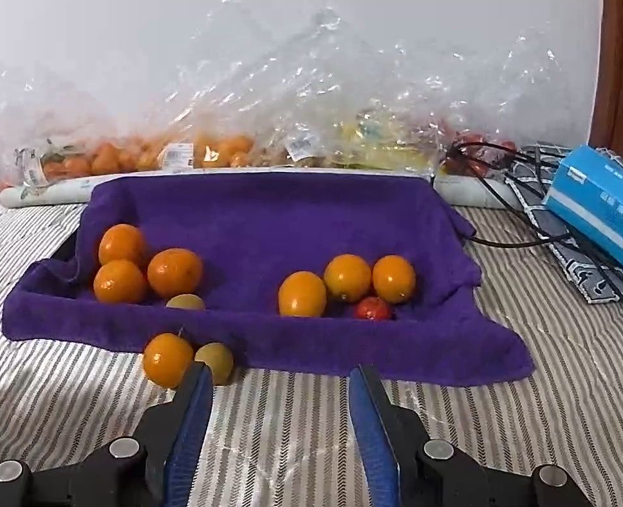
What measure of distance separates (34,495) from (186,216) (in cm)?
35.7

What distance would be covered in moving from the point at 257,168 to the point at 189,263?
0.168 metres

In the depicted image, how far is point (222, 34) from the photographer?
424 mm

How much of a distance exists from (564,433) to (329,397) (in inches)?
6.00

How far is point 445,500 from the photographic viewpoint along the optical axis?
61 millimetres

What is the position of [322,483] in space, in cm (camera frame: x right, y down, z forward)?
(0.8, 11.7, 17.8)

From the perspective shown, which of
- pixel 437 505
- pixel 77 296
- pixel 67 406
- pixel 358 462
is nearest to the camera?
pixel 437 505

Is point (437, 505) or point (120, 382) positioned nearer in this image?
point (437, 505)

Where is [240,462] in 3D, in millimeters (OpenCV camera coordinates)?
(-36, 111, 188)

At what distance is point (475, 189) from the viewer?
1.307ft

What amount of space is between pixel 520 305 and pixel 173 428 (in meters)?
0.284

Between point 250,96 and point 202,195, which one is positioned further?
point 250,96

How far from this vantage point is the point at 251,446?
0.645 ft

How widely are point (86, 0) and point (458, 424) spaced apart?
0.671 m

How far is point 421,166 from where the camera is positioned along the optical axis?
38.0cm

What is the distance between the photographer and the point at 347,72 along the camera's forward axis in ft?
1.445

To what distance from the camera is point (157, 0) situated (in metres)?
0.442

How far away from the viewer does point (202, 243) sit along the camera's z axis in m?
0.352

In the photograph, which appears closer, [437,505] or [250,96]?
[437,505]

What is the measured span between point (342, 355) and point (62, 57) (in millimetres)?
600

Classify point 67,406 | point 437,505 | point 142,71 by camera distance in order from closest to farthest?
point 437,505 → point 67,406 → point 142,71

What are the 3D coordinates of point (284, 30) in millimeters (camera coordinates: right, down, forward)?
(-30, -298, 469)

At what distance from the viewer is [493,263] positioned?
1.077 ft
